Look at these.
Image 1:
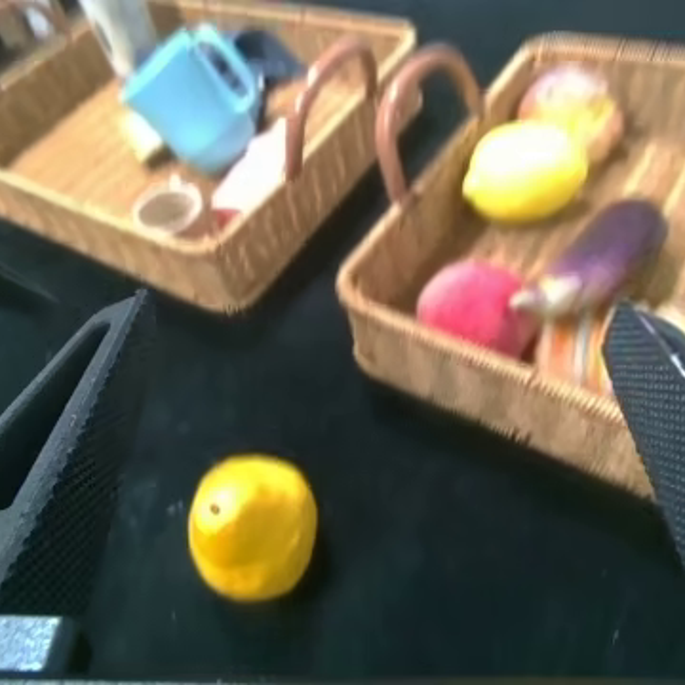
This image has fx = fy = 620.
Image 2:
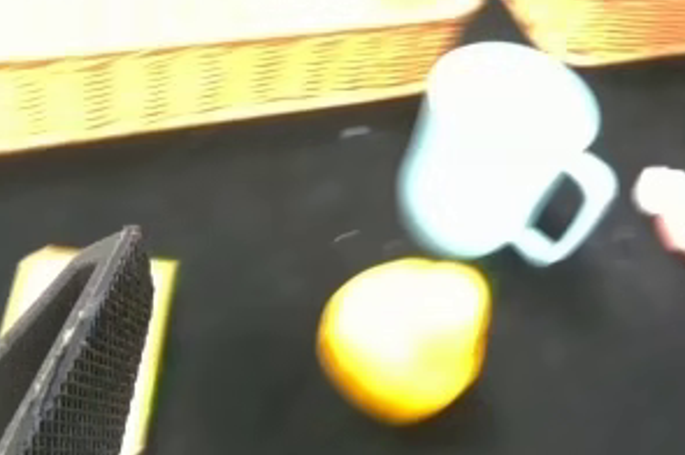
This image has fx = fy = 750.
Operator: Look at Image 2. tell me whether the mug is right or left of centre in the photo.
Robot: Right.
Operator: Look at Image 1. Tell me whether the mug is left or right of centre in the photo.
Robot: Left.
